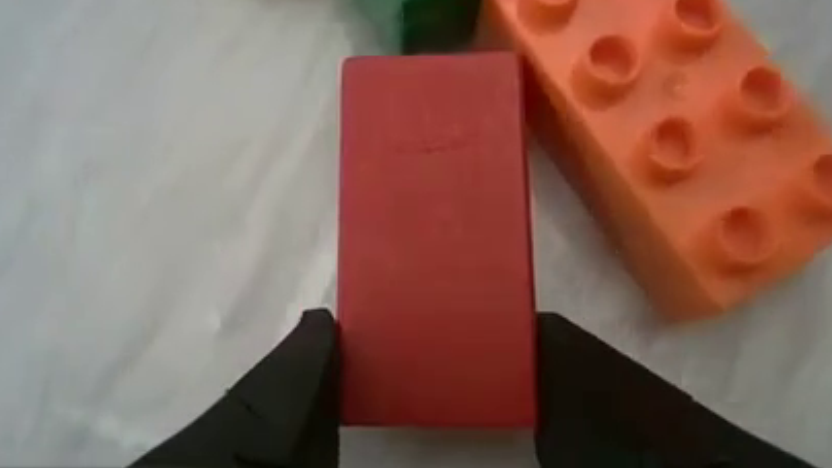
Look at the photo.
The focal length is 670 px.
If a tool must reach the orange studded brick at [682, 104] from the side facing the long red block at [437, 211], is that right or left, from the camera's view?

left

If the image were rotated 90 degrees counterclockwise, would the orange studded brick at [682, 104] be above or below the long red block at [437, 211]?

above

